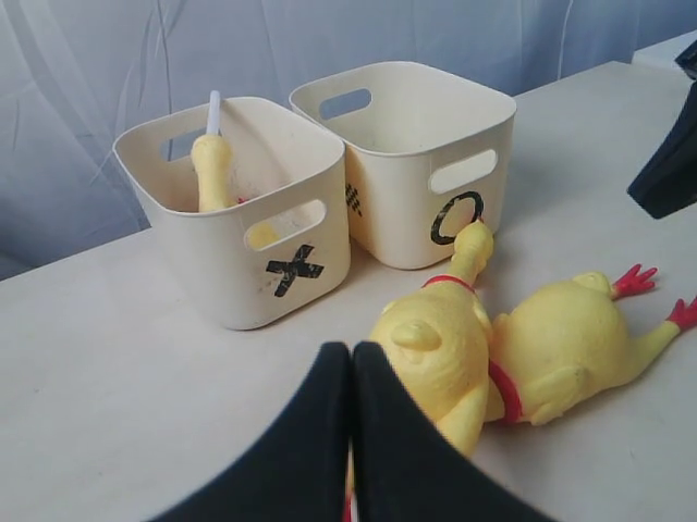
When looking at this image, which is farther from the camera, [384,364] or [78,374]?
[78,374]

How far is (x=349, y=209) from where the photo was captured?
578 millimetres

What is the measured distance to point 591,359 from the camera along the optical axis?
1.254 feet

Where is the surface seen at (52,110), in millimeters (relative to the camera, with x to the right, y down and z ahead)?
(-390, -167, 717)

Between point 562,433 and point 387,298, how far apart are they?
200 millimetres

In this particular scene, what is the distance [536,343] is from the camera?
38.7 cm

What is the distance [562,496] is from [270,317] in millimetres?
281

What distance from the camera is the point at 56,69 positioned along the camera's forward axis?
0.689 metres

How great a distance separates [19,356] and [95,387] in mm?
106

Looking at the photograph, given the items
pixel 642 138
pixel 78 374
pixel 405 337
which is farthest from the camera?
pixel 642 138

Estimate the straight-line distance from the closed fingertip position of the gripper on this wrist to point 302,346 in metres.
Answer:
0.383

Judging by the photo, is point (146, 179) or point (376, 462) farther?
point (146, 179)

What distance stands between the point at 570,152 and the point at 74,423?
0.665 m

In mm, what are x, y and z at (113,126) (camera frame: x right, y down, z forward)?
(-328, -154, 759)

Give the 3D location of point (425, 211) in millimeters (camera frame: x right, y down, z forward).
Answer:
(75, -24, 512)

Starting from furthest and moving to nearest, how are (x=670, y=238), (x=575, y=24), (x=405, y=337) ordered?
1. (x=575, y=24)
2. (x=670, y=238)
3. (x=405, y=337)

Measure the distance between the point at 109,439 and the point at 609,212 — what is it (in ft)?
1.823

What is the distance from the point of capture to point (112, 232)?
84.9 centimetres

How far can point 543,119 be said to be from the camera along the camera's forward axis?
2.750 feet

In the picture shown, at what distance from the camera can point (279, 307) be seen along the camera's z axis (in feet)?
1.676

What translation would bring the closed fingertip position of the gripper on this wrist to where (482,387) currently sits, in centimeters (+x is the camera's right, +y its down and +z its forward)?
(8.3, 6.3, 21.8)

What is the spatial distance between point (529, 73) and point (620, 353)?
0.792 metres

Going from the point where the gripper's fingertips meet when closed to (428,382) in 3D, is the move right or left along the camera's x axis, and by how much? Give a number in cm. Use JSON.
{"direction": "right", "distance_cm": 4.7}

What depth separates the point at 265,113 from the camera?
627 mm

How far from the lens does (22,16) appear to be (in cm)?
64.3

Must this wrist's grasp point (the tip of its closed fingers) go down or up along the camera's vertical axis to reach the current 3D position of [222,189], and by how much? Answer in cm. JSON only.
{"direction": "up", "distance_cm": 7.9}

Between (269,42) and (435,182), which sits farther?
(269,42)
